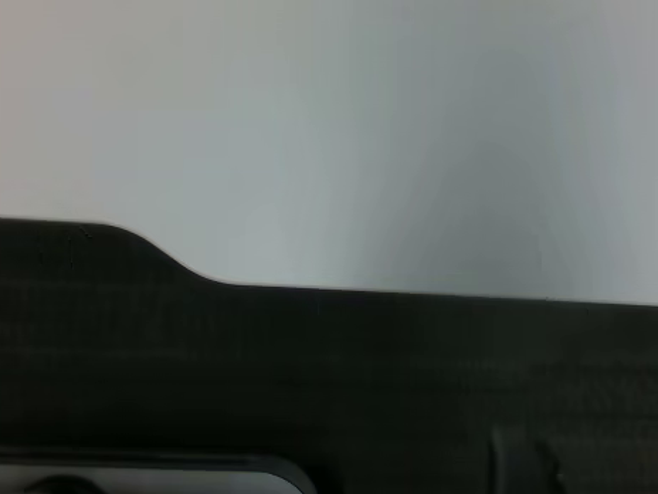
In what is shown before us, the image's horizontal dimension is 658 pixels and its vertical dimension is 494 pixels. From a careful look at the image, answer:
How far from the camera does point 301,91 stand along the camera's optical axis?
401 millimetres

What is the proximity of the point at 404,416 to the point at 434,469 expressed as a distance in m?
0.066

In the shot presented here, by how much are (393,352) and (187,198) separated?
21.59 inches

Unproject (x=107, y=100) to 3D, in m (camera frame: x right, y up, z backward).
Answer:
(-0.101, 0.067, -0.401)

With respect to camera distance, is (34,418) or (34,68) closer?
(34,68)

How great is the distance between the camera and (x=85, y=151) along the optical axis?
400 millimetres

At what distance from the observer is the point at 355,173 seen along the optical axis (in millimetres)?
399

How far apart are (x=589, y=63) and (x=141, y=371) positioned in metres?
0.657

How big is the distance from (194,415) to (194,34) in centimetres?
60.1

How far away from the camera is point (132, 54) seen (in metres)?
0.402

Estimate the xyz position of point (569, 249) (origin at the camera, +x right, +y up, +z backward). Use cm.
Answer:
(11.1, -0.1, -39.7)

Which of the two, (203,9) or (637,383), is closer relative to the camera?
(203,9)

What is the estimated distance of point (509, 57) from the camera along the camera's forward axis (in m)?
0.401

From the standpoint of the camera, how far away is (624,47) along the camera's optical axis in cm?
40.2

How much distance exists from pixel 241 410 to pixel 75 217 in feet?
1.843

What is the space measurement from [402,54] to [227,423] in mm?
613

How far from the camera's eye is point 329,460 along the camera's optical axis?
0.926 metres

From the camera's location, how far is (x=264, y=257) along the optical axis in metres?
0.397

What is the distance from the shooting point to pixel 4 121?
15.79 inches

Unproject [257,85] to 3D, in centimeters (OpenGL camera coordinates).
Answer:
(-3.3, 7.5, -40.1)

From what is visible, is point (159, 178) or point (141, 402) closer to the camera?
point (159, 178)
